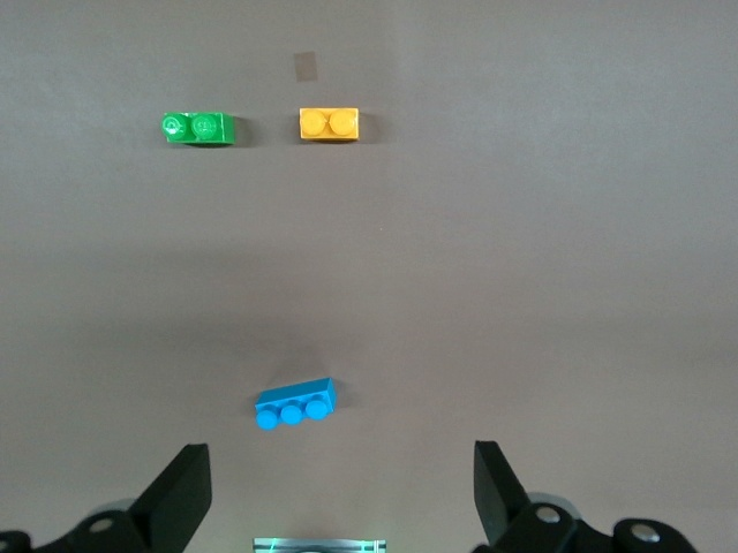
Distance of the green two-stud brick at x=200, y=127 from the lens, in centimetres? Leave out the unit.
Answer: 47.1
Along whichever side is longest, how long is the yellow block at x=328, y=122, in centimetres? Leave out the unit.
Answer: 6.3
Check whether the width of the yellow block at x=328, y=122 is under 7 centimeters.
Answer: Yes.
Is the blue brick at x=295, y=403's width under 11 centimeters?
Answer: Yes.
the depth at the yellow block at x=328, y=122, in centimetres? Leave out the unit.
Answer: 47.7
Roughly how long would you say the blue brick at x=295, y=403 is, in centimetres? Leave out the unit.
Answer: 10.1
